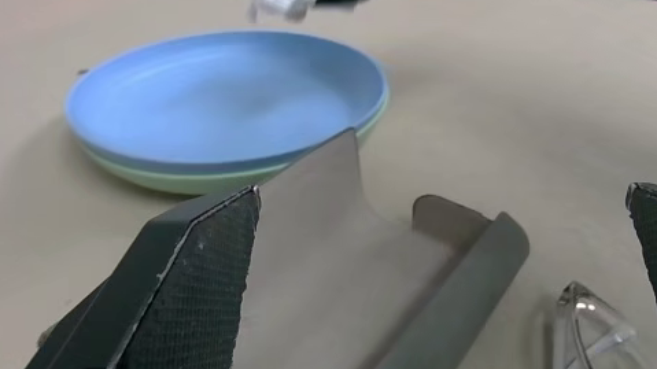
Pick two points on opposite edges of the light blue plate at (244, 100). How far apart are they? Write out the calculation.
Real size ≈ 17.9 cm
Edges: (68, 120), (387, 85)
Apparent size = √((387 - 68)² + (120 - 85)²) = 321 px
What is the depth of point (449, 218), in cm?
24.8
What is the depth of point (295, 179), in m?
0.227
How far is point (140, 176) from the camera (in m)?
0.255
